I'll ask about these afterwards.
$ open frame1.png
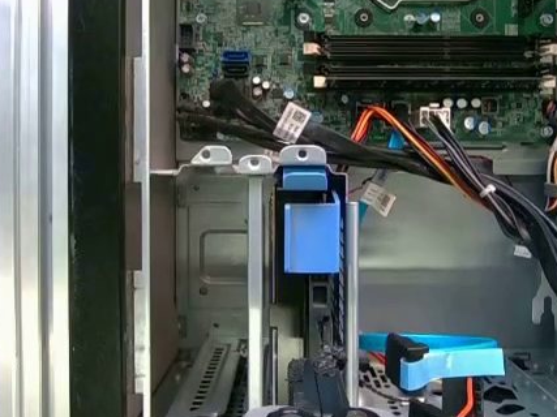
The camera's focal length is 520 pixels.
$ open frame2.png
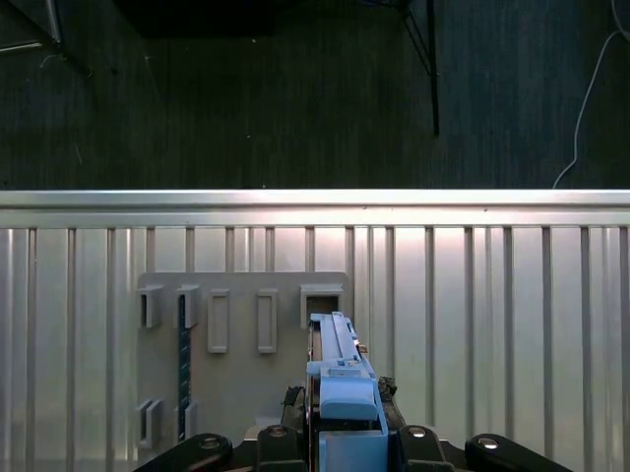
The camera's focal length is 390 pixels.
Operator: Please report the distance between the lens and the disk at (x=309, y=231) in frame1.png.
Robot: approximately 0.195 m
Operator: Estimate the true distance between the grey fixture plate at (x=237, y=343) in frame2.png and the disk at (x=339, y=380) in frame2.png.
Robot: approximately 0.259 m
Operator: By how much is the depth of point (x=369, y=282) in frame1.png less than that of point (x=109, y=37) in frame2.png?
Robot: 0.859 m
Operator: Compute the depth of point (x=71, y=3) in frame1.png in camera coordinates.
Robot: approximately 0.174 m
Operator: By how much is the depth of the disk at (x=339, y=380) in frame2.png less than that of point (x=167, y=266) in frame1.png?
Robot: 0.190 m
